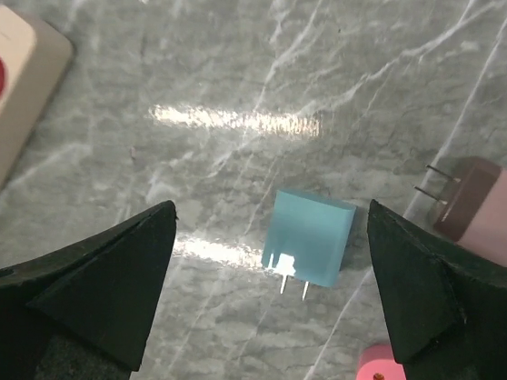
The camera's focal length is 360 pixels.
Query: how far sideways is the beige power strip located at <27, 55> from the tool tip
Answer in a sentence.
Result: Measured sideways from the fingers, the position of the beige power strip located at <27, 55> is 15.6 cm to the left.
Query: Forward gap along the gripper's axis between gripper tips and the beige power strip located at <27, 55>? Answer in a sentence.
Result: Looking down the gripper's axis, the fingertips are behind the beige power strip located at <27, 55> by 11.4 cm.
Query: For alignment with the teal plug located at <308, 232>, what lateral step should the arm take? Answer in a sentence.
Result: Seen from the wrist camera, the teal plug located at <308, 232> is offset from the fingertips by 1.9 cm to the right.
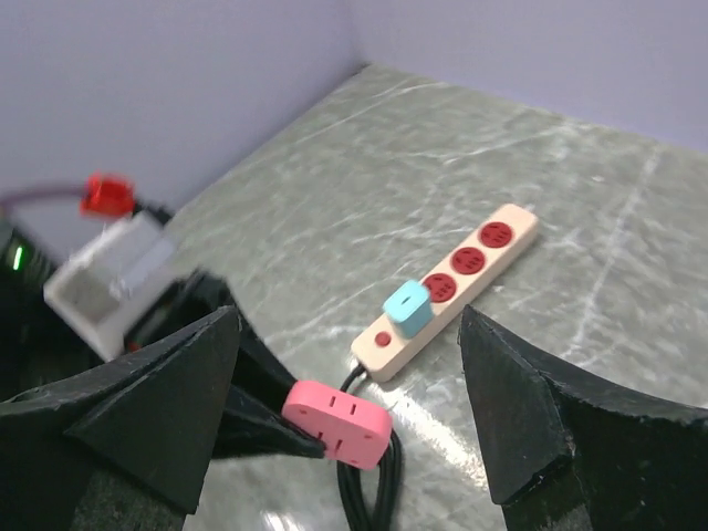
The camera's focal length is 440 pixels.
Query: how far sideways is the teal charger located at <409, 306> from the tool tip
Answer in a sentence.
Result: Measured sideways from the fingers, the position of the teal charger located at <409, 306> is 4.8 cm to the right.
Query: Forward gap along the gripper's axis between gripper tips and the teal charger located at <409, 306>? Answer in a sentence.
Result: Looking down the gripper's axis, the fingertips are behind the teal charger located at <409, 306> by 14.4 cm.
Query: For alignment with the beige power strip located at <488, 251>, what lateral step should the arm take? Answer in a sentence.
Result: Seen from the wrist camera, the beige power strip located at <488, 251> is offset from the fingertips by 13.8 cm to the right.
